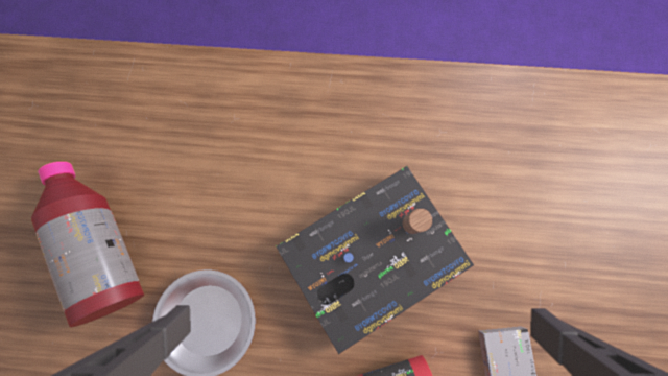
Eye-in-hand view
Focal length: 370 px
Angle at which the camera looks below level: 79°
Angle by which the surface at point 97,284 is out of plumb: 62°
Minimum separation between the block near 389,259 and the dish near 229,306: 2.0 in
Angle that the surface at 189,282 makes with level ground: 44°
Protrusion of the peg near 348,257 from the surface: 0.4 in
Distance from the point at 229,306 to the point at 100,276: 5.0 in
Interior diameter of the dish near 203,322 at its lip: 3.9 in
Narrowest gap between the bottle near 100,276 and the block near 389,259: 5.7 in
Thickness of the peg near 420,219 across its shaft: 0.8 in
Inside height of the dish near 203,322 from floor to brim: 0.5 in
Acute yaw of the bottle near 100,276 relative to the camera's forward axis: 25°
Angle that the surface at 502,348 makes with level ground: 0°
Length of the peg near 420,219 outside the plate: 1.4 in
